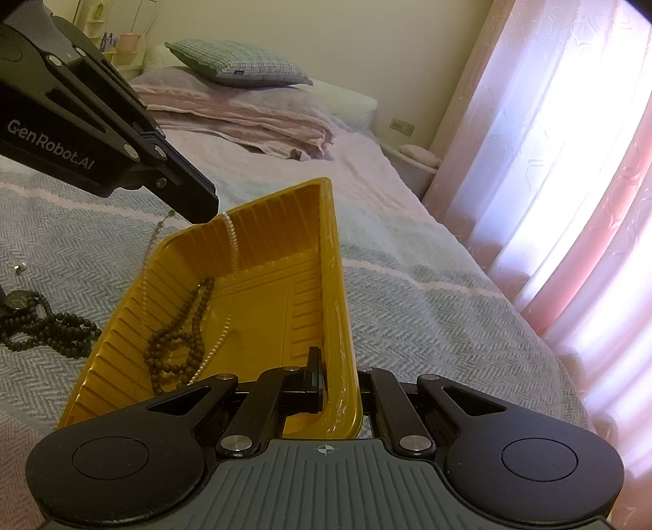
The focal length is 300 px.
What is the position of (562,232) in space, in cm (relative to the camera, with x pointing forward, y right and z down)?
(86.2, 86.9, -17.8)

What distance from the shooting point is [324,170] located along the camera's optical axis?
77.0cm

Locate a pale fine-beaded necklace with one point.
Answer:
[234,240]

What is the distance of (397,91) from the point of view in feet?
5.56

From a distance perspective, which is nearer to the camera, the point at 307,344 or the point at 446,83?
the point at 307,344

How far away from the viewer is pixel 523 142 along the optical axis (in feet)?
3.54

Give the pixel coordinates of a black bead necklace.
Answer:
(45, 322)

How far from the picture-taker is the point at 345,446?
0.179 ft

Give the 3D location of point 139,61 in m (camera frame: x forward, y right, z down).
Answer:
(1.298, -1.188, -1.405)

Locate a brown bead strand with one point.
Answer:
(179,334)

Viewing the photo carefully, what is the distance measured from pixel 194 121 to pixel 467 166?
1.37 metres

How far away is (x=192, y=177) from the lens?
0.13 meters

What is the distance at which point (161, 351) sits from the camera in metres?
0.23

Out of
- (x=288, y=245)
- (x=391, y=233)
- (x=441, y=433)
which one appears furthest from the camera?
(x=391, y=233)

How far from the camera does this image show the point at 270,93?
2.530ft

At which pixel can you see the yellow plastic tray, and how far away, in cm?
(261, 310), 25.7 cm

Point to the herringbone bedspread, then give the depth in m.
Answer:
(408,318), 0.362 m

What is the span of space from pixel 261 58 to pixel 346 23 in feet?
3.87

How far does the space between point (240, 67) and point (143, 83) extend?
0.30 metres

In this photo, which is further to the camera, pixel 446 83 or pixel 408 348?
pixel 446 83

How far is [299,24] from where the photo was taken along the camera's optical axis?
1375 mm

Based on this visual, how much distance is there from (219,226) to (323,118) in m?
0.65
